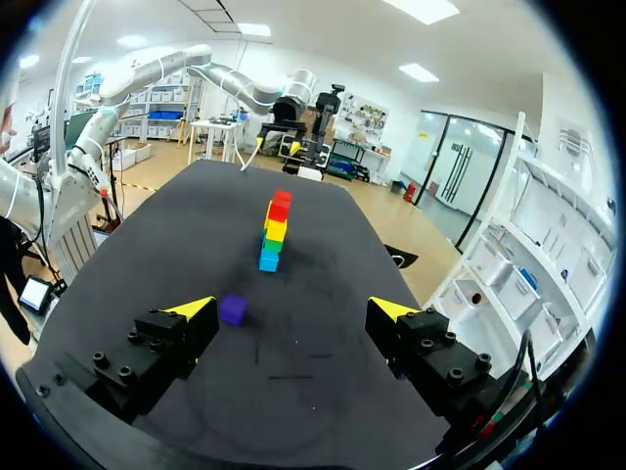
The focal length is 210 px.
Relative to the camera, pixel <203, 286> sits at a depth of 294 mm.
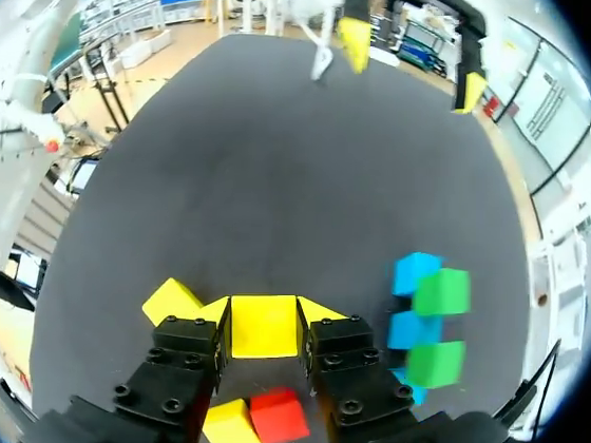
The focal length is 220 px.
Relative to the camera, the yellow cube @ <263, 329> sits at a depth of 108 mm.
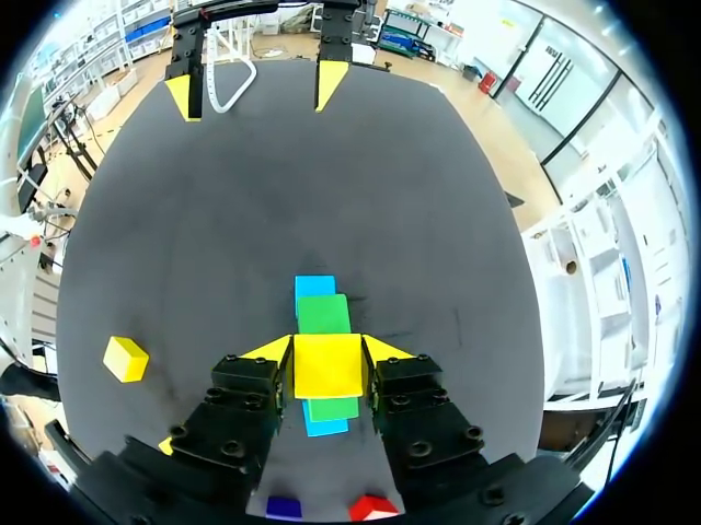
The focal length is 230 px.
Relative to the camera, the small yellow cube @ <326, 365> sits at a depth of 109 mm.
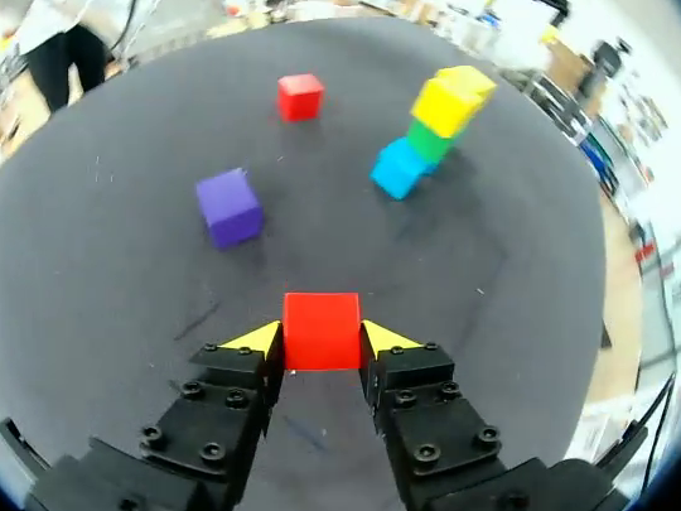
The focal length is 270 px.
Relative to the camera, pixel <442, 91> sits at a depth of 133 mm.
